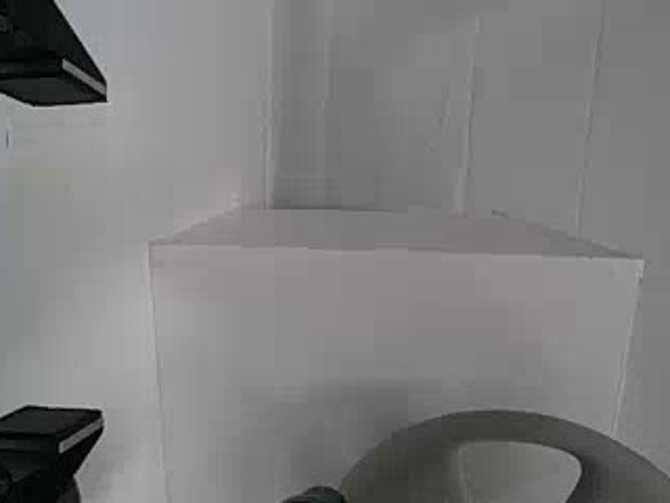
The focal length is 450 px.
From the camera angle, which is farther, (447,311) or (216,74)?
(216,74)

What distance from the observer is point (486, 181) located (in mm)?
930

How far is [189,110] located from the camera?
0.47m

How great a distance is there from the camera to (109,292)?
12.44 inches

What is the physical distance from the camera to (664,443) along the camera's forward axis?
1.00 metres

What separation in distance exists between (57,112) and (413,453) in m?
0.32

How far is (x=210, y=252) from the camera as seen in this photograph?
377mm

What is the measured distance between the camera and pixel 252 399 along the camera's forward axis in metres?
0.40

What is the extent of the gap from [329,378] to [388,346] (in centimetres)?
5.9

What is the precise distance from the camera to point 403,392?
1.302ft

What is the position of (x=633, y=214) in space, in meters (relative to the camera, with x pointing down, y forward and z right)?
(-0.074, 0.929, 0.599)

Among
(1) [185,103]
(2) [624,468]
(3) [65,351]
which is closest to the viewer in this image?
(3) [65,351]

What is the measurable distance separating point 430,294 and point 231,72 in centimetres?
44.4

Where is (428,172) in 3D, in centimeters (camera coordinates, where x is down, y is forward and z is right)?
(-16.0, 93.0, 18.9)

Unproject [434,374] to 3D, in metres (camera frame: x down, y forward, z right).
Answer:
(0.106, 0.392, 0.085)

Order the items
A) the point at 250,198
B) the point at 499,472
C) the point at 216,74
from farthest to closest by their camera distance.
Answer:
the point at 250,198, the point at 216,74, the point at 499,472

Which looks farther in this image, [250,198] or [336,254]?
[250,198]

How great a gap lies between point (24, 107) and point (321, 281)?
0.24 metres

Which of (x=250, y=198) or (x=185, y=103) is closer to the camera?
(x=185, y=103)

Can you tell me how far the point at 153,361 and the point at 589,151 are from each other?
89.5cm

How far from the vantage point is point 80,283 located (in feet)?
0.92

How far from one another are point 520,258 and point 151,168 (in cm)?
31.6

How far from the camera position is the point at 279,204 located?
3.121 feet
